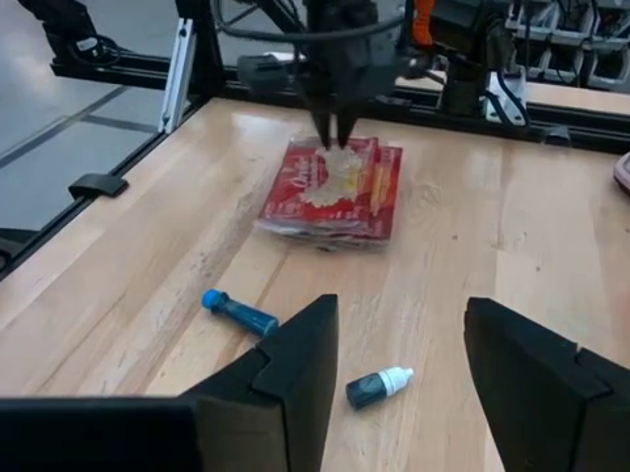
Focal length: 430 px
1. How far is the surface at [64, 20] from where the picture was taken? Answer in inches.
approximately 26.2 in
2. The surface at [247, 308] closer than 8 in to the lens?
no
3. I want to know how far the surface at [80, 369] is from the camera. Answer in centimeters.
approximately 33.8 cm
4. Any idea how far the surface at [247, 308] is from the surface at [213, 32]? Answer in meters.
approximately 0.440 m
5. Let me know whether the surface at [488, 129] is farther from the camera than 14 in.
yes
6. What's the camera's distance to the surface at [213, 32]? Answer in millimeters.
approximately 609 mm
